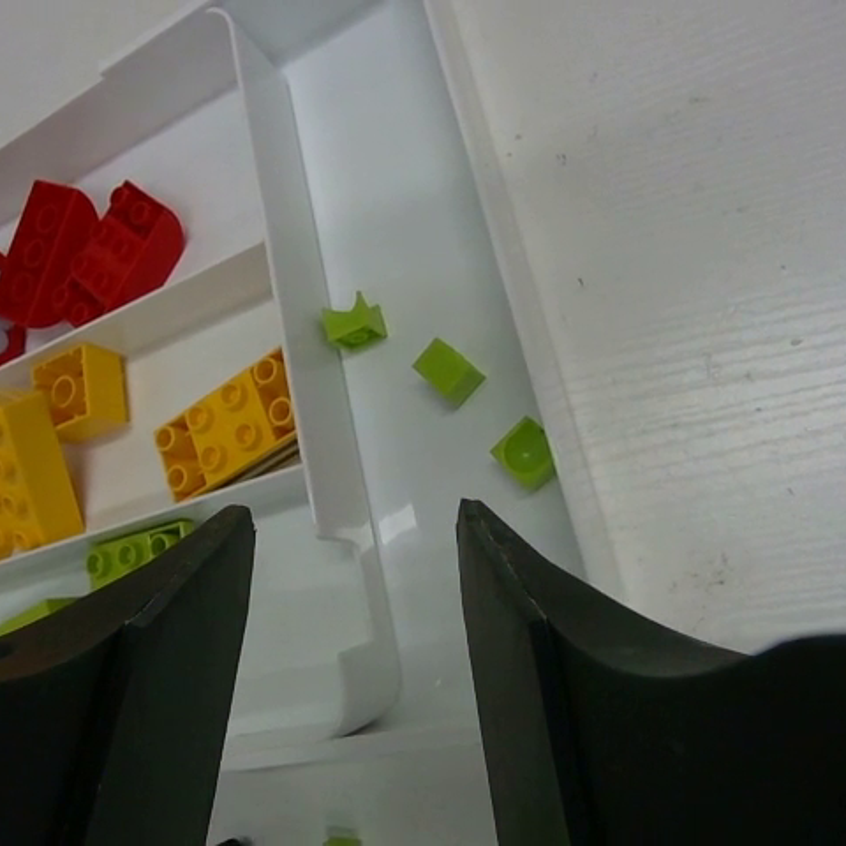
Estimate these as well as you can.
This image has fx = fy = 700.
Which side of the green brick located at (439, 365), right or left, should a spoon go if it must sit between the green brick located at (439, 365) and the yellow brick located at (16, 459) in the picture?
left
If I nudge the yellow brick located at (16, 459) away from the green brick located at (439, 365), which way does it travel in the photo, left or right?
left
